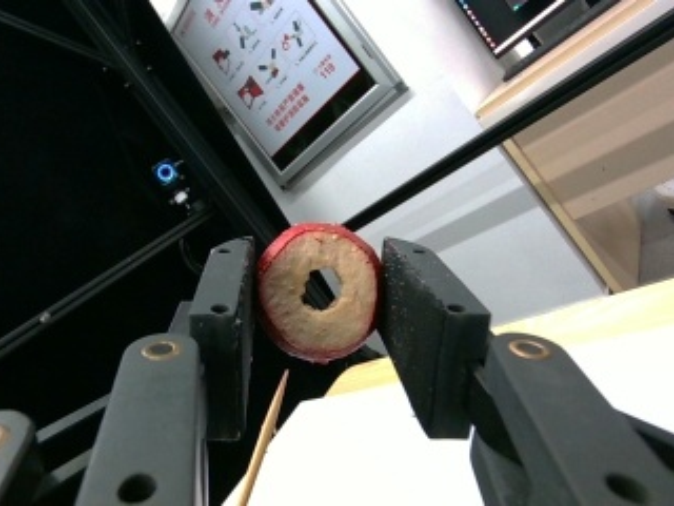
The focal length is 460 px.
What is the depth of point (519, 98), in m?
1.281
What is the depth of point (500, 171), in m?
1.427
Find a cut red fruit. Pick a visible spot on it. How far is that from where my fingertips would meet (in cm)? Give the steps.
Where the fingertips would meet: pixel (317, 279), depth: about 11.2 cm
Cut red fruit: pixel (316, 334), depth: about 10.5 cm
Ahead = object depth - fingertip depth = 10.5 - 11.2 = -0.7 cm
Right of the fingertips: about -0.1 cm
Down from the fingertips: about 1.2 cm
Distance = sqrt(ahead^2 + right^2 + down^2) = sqrt((-0.7)^2 + (-0.1)^2 + 1.2^2) = 1.4 cm
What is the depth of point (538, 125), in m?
1.337
